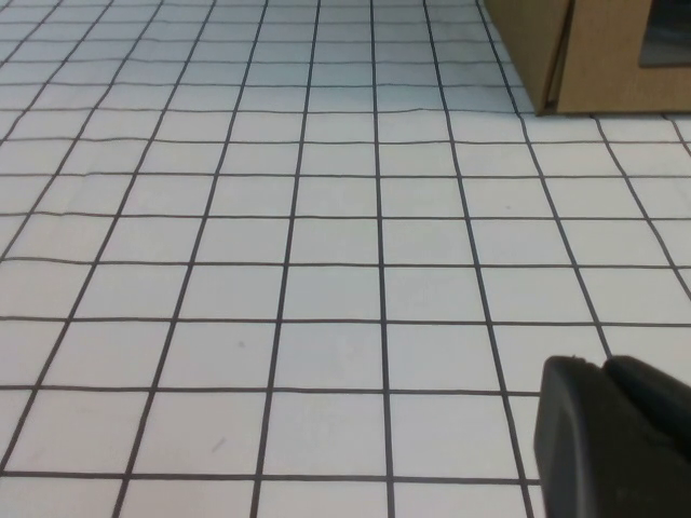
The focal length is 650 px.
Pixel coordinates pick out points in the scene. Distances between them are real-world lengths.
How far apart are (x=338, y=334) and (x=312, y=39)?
1.082 feet

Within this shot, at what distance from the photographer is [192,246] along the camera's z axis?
0.340 metres

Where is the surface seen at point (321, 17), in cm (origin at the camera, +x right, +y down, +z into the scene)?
(-2.3, -21.6, 57.5)

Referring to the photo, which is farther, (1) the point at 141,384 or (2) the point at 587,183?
(2) the point at 587,183

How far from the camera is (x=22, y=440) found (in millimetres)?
253

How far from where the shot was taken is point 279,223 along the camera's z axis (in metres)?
0.354

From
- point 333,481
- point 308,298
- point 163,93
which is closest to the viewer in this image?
point 333,481

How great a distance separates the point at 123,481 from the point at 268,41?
396 millimetres

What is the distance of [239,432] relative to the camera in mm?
254

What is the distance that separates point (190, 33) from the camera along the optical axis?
21.67 inches

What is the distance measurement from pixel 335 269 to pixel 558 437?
236 mm

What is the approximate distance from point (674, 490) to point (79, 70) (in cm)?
51.6

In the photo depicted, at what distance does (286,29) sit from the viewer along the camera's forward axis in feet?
1.826

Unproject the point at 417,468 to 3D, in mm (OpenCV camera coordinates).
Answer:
(25, 74, 241)

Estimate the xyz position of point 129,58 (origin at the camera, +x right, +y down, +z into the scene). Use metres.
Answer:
(-0.170, -0.161, 0.513)

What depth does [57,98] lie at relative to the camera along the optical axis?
0.463 meters

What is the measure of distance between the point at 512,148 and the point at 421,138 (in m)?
0.056

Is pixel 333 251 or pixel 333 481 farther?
pixel 333 251

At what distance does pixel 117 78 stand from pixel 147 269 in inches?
8.82

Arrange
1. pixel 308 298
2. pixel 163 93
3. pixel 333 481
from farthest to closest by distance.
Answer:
1. pixel 163 93
2. pixel 308 298
3. pixel 333 481

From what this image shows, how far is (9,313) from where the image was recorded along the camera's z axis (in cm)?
30.5

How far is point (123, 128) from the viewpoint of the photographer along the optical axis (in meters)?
0.431

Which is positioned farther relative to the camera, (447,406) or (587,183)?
(587,183)
